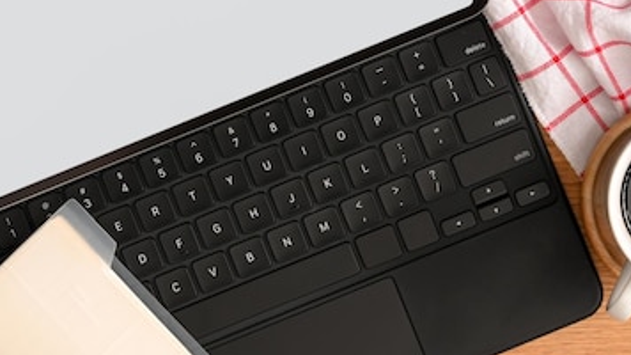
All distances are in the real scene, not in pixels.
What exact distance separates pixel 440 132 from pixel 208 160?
0.51ft

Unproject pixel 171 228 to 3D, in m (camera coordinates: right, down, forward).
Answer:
(-0.10, 0.03, 0.77)

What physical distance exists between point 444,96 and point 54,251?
0.27 metres

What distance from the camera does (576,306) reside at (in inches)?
30.7

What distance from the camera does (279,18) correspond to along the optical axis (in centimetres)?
73

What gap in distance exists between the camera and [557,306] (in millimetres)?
780

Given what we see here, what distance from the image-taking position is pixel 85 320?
0.74 m

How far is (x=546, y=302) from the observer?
2.56ft

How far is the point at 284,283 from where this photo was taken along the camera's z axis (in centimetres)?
78

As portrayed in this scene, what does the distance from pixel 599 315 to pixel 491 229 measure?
0.10 meters

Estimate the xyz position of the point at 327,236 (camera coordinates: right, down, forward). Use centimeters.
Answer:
(1, 4, 78)

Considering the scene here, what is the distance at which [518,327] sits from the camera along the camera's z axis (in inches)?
30.8

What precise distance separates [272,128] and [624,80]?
0.25m

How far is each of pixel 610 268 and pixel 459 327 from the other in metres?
0.11

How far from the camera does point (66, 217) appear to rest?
74cm

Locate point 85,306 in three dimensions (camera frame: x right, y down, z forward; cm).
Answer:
(-15, 8, 74)

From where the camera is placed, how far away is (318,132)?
2.52 feet

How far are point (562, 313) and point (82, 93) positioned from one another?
13.8 inches
